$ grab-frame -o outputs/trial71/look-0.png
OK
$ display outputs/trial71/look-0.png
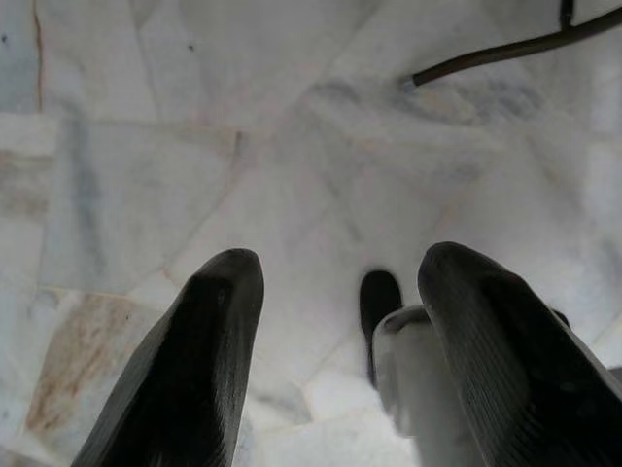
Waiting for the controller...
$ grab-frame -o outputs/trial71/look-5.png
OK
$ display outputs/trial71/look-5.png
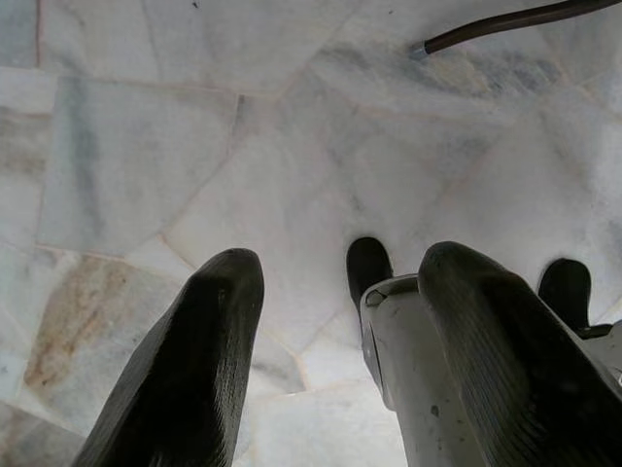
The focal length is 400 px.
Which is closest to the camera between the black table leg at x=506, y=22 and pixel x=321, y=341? The black table leg at x=506, y=22
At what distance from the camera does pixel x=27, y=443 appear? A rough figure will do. 735 millimetres
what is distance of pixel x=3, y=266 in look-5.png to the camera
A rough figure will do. 739 millimetres
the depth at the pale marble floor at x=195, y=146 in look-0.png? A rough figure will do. 719 millimetres
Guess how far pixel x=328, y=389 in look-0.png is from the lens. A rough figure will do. 673 millimetres
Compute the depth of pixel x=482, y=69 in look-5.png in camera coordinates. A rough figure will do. 659 millimetres
